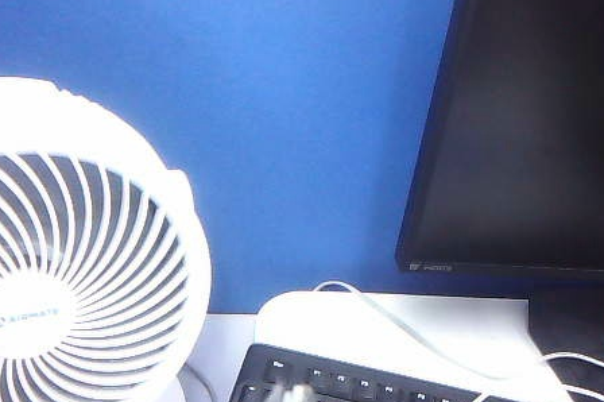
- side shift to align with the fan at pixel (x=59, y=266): Left: 0.140 m.
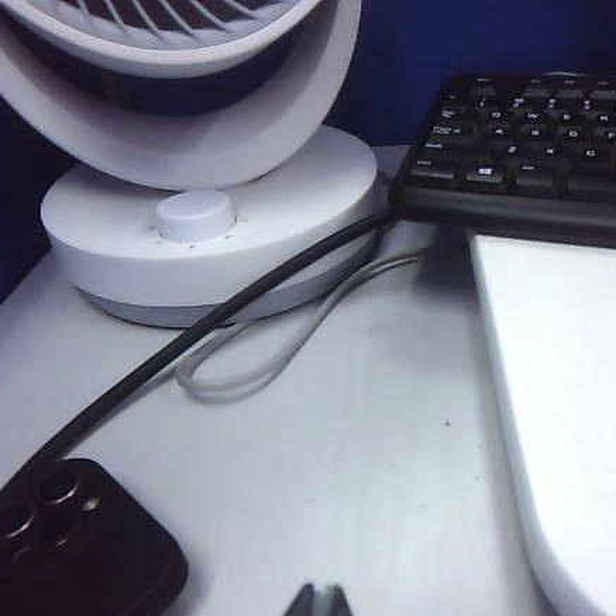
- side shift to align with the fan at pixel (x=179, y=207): Left: 0.103 m.
